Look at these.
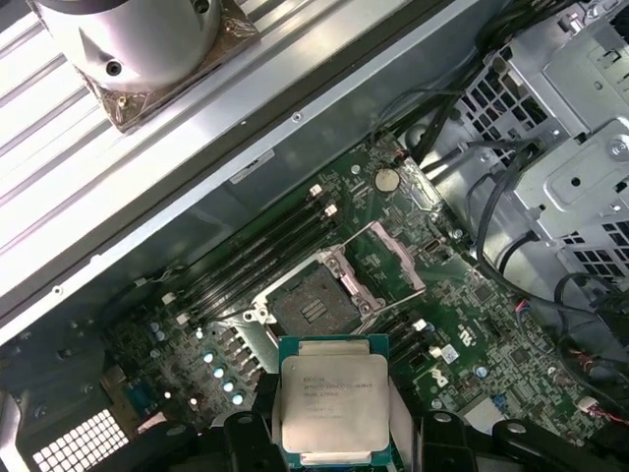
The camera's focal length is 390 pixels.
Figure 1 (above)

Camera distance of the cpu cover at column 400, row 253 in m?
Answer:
Approximately 0.325 metres.
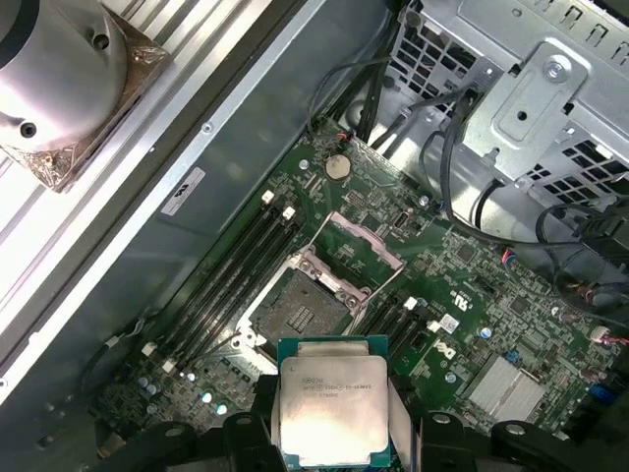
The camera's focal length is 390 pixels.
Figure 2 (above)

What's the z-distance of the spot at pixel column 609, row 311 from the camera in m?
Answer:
Estimated at 0.303 metres.
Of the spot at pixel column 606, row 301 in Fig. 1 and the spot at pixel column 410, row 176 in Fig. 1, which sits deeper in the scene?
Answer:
The spot at pixel column 410, row 176 in Fig. 1 is the farther one.
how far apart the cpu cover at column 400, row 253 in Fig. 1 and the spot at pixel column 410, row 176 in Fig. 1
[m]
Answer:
It's about 0.066 metres.
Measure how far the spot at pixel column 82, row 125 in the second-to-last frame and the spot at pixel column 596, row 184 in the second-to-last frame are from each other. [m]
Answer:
My estimate is 0.421 metres.
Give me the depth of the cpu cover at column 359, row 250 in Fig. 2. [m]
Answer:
Roughly 0.312 metres.
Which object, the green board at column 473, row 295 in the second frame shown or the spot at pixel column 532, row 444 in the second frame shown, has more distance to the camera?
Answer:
The farther one is the green board at column 473, row 295 in the second frame shown.
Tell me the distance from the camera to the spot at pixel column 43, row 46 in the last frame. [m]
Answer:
It's 0.266 metres away.
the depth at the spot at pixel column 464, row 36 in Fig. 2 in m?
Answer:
That's 0.241 metres.
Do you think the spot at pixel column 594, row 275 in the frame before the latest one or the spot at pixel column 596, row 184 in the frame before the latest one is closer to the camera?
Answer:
The spot at pixel column 596, row 184 in the frame before the latest one is in front.
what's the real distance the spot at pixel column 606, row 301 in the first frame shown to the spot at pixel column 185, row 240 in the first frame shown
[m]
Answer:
Around 0.296 metres, point to point.
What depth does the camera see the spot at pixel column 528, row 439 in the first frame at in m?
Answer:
Its depth is about 0.101 metres.
